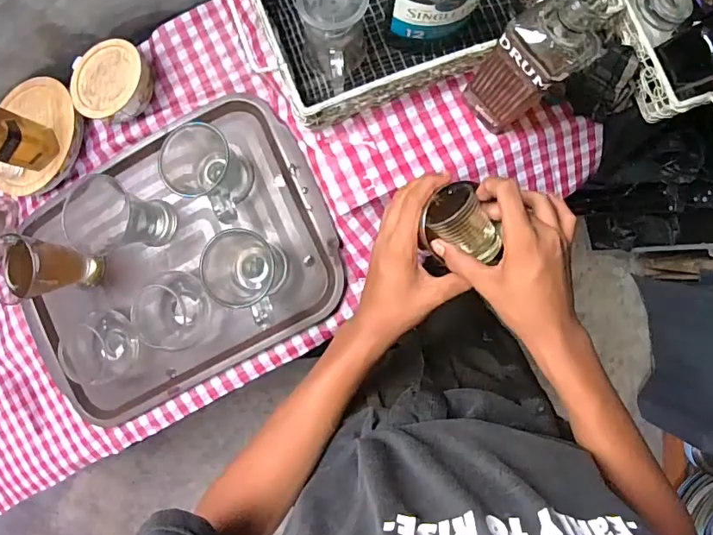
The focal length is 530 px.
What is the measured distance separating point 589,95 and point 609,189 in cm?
52.6

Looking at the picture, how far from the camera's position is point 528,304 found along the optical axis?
389 mm

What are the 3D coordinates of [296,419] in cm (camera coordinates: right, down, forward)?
(-5.2, 12.4, 42.7)

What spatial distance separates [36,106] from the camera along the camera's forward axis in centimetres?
58.7

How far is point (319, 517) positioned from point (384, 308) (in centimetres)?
18.8

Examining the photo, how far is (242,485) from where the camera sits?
390mm

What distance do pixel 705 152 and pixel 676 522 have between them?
2.340ft

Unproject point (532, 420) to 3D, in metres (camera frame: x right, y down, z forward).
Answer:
(0.156, 0.137, 0.443)

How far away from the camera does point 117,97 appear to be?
0.569 m

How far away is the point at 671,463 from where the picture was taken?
1.322m

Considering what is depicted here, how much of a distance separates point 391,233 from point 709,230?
2.443 ft

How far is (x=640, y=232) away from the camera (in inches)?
40.09

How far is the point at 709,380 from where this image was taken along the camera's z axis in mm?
978

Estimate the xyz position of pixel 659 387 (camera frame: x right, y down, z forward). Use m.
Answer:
(0.793, 0.313, 1.211)

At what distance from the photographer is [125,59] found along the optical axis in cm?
56.8

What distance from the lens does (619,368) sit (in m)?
1.358
